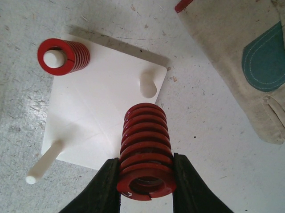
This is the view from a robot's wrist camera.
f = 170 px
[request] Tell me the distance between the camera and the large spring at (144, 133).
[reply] 9.4 cm
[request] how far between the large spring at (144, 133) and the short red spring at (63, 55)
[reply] 9.5 cm
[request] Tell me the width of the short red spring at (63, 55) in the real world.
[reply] 2.7 cm
